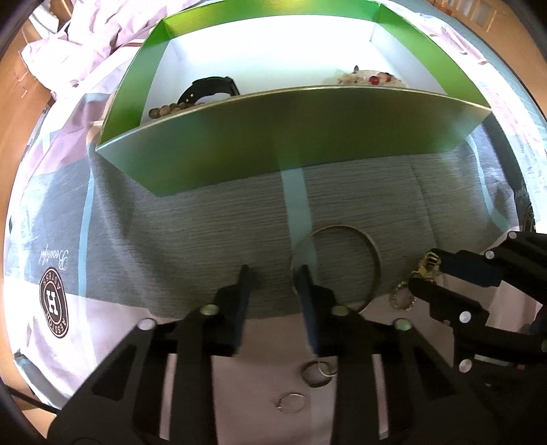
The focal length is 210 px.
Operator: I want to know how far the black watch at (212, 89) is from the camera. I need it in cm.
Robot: Roughly 16.1 centimeters.
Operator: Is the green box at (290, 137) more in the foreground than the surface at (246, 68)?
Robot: yep
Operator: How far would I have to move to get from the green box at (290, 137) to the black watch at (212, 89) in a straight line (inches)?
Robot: roughly 4.4 inches
